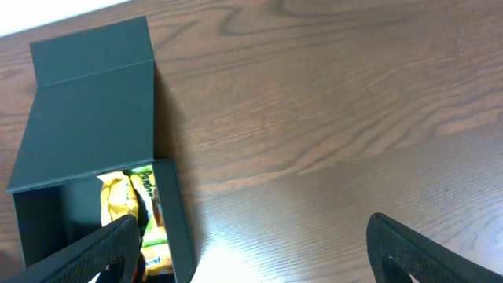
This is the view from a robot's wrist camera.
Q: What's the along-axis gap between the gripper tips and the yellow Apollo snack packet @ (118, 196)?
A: 22.9 cm
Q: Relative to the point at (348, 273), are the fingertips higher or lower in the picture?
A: higher
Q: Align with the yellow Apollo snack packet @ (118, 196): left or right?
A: left
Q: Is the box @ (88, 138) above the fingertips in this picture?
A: yes
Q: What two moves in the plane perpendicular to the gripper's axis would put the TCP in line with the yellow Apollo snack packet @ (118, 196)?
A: left by 19.3 cm, then down by 15.8 cm
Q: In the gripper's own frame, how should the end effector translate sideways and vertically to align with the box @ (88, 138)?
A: left by 22.8 cm, then down by 7.5 cm
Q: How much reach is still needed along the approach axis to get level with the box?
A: 25.1 cm
